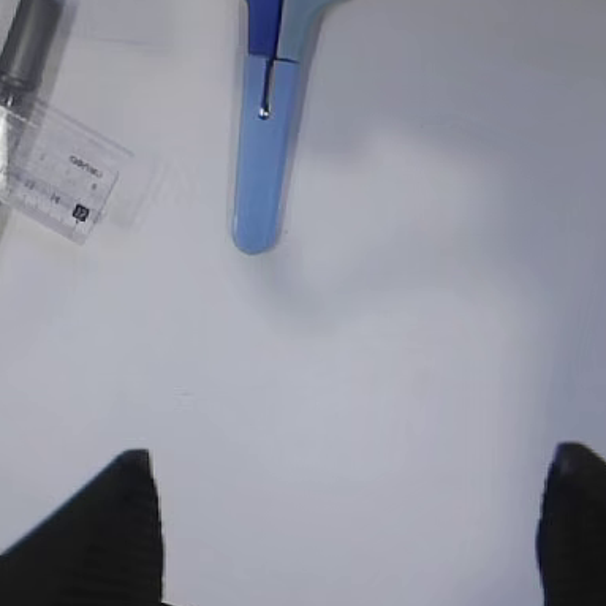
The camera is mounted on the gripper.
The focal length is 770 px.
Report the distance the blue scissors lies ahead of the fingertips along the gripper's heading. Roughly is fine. 18 cm.
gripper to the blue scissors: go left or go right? Left.
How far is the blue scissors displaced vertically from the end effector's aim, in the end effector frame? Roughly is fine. 6 cm up.
